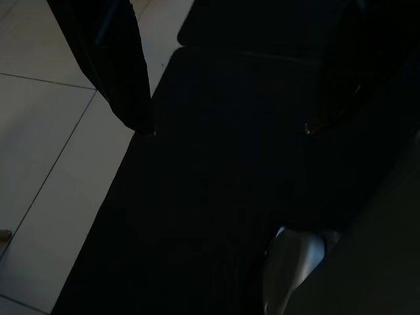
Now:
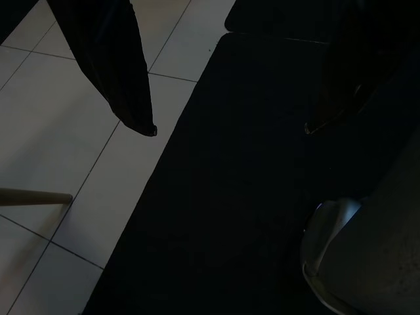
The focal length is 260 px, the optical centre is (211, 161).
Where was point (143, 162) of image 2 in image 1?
[94, 188]
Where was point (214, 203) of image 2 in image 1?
[173, 229]
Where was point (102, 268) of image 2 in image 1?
[48, 313]
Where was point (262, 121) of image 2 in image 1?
[219, 138]
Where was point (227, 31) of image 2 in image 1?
[180, 46]
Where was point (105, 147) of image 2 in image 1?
[51, 174]
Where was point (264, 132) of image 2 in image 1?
[221, 149]
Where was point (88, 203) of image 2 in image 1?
[31, 239]
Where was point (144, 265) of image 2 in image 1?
[97, 305]
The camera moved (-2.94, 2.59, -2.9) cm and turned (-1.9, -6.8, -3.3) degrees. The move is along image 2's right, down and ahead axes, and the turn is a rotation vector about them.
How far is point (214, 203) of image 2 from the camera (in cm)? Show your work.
Match in image 1: (173, 229)
Lens distortion: small
With the camera's turn undone = (173, 229) rotated by (1.9, 6.8, 3.3) degrees = (201, 218)
Shift in y = 218 - 203 = 15 px
Pixels from centre = 218 - 161 = 57 px
Depth = (focal length * move down - pixels from centre * move ahead) / shift = (260 * 2.59 - 57 * (-2.9)) / 15 = (673.4 - (-165.3)) / 15 = 838.7 / 15 = 55.9 cm
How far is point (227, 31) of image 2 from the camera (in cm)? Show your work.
Match in image 1: (180, 46)
Lens distortion: small
With the camera's turn undone = (180, 46) rotated by (1.9, 6.8, 3.3) degrees = (218, 35)
Shift in x = 218 - 227 = -9 px, too small to triangulate
Estimated depth ≈ 77.6 cm
